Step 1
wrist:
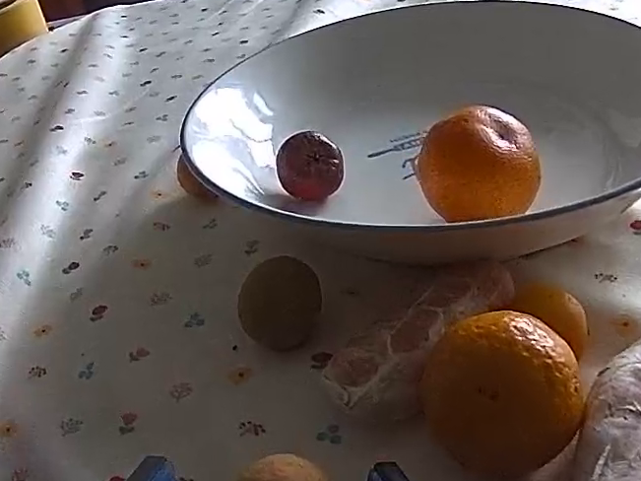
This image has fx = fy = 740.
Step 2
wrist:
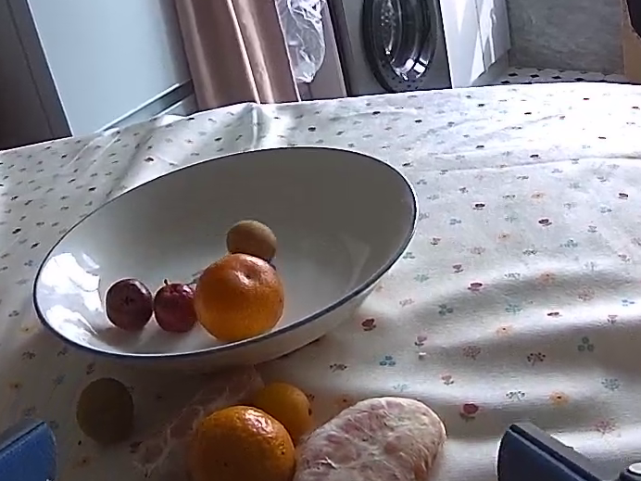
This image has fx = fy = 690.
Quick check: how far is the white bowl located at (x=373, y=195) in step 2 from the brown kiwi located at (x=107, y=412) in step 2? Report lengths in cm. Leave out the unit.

18.8

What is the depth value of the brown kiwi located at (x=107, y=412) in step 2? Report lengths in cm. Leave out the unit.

29.7

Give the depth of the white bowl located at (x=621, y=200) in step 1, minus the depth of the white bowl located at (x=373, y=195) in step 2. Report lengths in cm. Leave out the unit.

-19.0

